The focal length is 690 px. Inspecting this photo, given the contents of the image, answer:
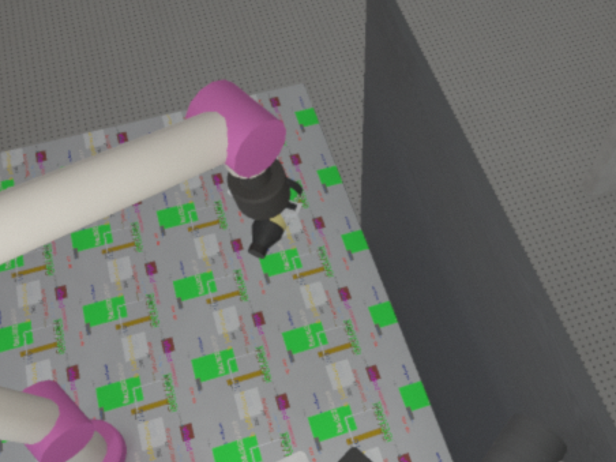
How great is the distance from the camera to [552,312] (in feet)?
3.297

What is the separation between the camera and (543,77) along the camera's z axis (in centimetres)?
266.5

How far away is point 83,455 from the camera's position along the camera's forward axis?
1.108 m

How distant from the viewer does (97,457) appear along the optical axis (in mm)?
1146

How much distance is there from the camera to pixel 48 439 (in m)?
0.986

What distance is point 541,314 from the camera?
1012mm

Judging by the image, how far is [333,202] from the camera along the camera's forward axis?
57.57 inches

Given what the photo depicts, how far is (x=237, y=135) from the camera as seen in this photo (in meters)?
0.848

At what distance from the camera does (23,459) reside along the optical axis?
121.4 cm
